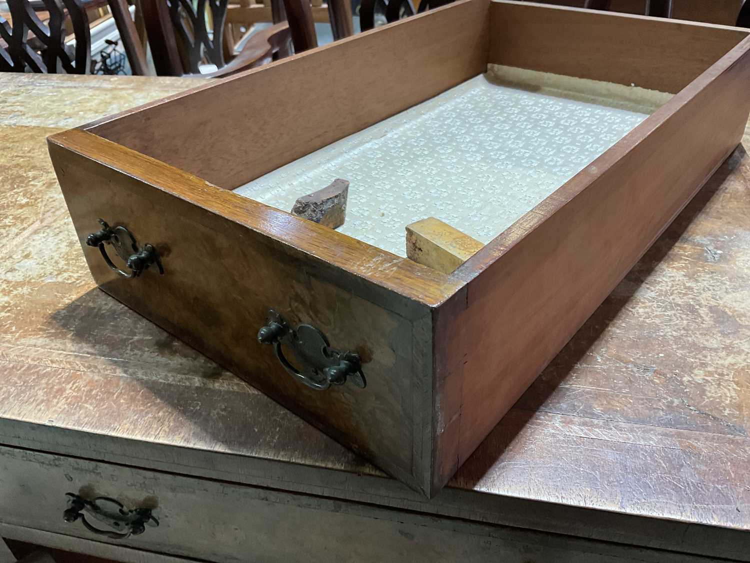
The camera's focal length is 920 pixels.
Of the brass drawer handle at (311, 355) and the dark wood fragment at (325, 204), the shallower in depth is the brass drawer handle.
In this image, the depth of the small wooden block at (439, 244) is roughly 62.7 cm.
Comparing how far the spot at (24, 247) and the spot at (336, 451) are from the camera, the nearer is the spot at (336, 451).
The range from the camera to the spot at (1, 216) is 79.3 cm.
A string stretched from the dark wood fragment at (325, 204) to the brass drawer handle at (311, 355) would measure 20.0 cm.
